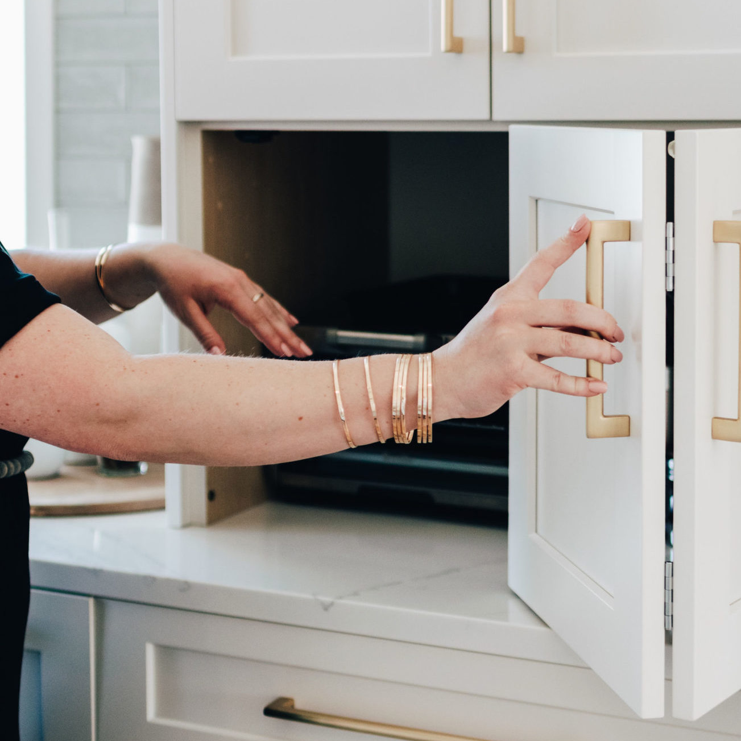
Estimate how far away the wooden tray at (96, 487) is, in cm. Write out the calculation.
Endpoints: (28, 491), (164, 488)
Actual size ~ 15.8 cm
Apparent size = sqrt((164 - 28)**2 + (491 - 488)**2) = 136 px
Focal length ~ 2240 px
Depth = focal length * actual size / apparent size = 2240 * 15.8 / 136 = 260.2 cm
